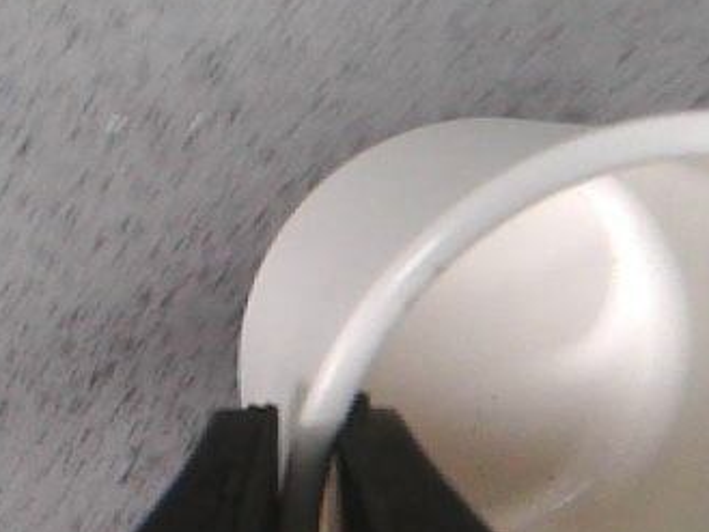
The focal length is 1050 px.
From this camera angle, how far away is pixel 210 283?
29.8 cm

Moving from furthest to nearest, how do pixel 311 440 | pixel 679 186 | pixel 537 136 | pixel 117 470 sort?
pixel 117 470 > pixel 679 186 > pixel 537 136 > pixel 311 440

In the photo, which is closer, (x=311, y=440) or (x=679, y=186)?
(x=311, y=440)

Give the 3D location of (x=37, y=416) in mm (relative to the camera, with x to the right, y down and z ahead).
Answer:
(-90, 43, 297)

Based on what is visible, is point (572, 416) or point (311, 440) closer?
point (311, 440)

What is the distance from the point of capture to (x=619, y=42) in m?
0.298

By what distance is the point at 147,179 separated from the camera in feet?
0.996

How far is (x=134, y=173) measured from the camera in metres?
0.304

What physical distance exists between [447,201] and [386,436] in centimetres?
2.5

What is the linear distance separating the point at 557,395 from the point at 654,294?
25mm

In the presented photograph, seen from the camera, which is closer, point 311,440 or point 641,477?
point 311,440

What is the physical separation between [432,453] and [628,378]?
3.8 cm

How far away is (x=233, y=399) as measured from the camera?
11.58 inches

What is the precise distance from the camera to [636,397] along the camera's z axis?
0.632ft

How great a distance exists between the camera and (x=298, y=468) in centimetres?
11.0

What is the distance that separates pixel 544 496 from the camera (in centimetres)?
19.6

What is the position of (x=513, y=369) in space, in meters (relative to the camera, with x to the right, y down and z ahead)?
(0.029, 0.019, 0.197)

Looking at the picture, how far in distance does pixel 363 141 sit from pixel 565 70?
2.35 inches

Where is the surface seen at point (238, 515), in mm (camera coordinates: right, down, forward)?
(-10, 21, 91)

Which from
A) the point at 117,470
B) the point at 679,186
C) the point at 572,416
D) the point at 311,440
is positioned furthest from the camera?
the point at 117,470

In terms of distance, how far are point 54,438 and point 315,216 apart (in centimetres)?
11.7

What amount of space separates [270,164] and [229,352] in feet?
0.180

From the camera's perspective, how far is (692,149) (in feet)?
0.360
